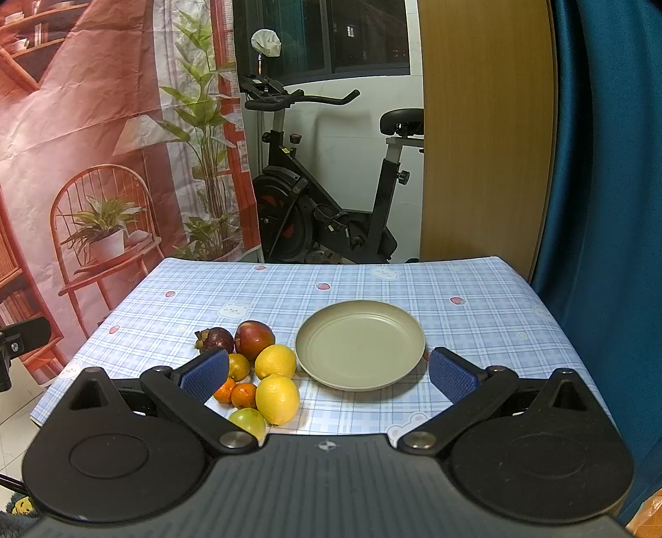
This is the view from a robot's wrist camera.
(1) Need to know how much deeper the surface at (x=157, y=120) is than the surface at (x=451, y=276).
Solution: about 282 mm
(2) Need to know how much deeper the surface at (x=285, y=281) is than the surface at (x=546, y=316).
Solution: about 172 mm
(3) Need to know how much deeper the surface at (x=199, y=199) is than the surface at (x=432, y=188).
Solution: about 461 mm
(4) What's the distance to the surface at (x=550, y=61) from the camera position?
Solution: about 407 mm
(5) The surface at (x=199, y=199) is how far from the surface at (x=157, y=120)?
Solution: about 380 mm
